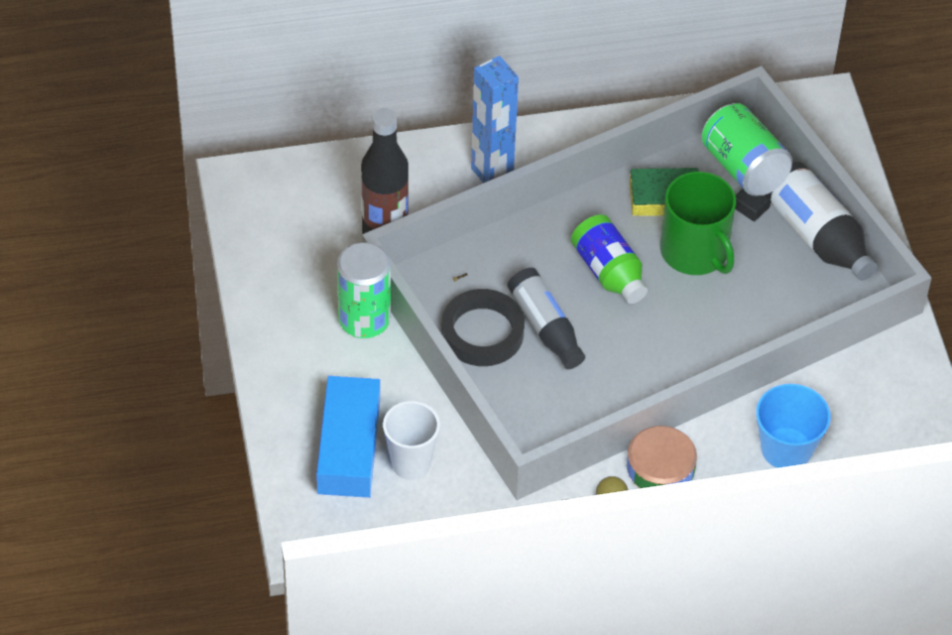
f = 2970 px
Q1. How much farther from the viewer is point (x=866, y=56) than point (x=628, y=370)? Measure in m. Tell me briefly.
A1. It's 1.21 meters farther away.

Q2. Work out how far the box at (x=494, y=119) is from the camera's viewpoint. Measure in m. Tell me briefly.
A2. Around 3.80 meters.

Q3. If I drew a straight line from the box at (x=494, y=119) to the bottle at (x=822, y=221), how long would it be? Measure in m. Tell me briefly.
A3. Around 0.44 meters.

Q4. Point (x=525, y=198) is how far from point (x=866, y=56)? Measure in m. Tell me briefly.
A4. Close to 1.26 meters.

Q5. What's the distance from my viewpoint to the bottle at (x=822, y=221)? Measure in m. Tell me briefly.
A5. The depth is 3.78 meters.

